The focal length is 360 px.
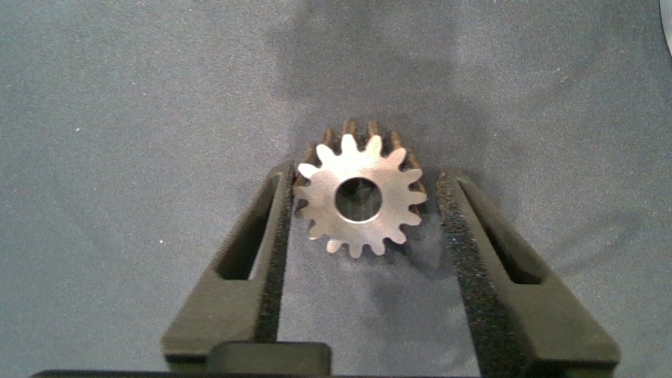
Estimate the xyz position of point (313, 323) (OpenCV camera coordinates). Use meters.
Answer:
(-0.010, 0.062, 0.165)

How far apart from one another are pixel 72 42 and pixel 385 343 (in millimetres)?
175

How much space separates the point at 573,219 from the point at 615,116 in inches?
1.61

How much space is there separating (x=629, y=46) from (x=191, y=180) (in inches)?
6.37

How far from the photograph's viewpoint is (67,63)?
126 millimetres

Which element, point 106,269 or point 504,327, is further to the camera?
point 106,269

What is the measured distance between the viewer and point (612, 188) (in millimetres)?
135

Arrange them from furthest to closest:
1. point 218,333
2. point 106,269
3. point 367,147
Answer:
point 106,269, point 367,147, point 218,333

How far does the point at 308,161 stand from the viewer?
4.64 inches

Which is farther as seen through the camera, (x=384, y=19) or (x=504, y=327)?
(x=384, y=19)

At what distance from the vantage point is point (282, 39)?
120 mm

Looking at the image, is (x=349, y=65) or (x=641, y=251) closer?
(x=349, y=65)

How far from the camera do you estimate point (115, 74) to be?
0.417ft

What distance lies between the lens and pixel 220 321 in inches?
2.69

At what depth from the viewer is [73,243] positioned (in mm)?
154

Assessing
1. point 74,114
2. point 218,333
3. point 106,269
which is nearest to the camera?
point 218,333

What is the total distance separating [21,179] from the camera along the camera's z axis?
144mm

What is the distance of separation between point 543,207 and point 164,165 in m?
0.149

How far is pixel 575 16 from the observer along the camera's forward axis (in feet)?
0.376

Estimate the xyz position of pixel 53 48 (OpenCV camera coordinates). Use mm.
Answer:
(-99, -50, 125)

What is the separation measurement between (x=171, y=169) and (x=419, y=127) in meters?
0.096

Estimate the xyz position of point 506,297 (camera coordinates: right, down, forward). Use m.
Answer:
(0.035, 0.023, 0.074)

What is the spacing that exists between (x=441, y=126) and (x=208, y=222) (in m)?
0.099
